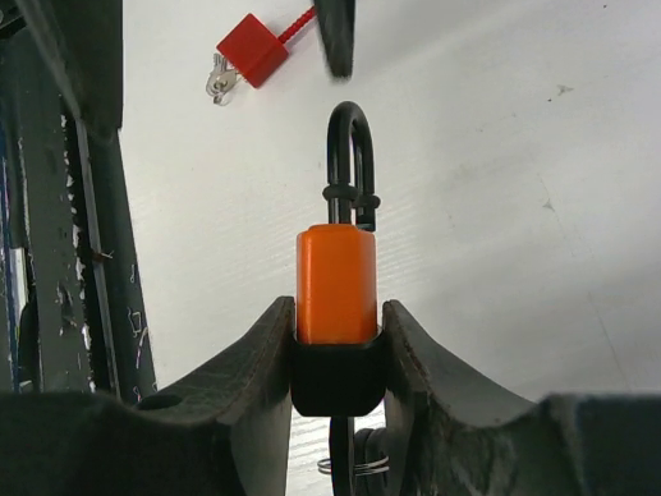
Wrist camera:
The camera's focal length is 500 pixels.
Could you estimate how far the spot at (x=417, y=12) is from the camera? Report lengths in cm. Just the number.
28.5
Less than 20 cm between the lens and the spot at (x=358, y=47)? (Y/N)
N
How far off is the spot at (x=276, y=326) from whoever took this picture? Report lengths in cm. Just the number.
11.8
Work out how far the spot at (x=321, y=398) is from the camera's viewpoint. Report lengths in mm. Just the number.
112
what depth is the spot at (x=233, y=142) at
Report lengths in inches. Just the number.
12.2
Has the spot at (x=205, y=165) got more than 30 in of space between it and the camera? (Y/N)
N
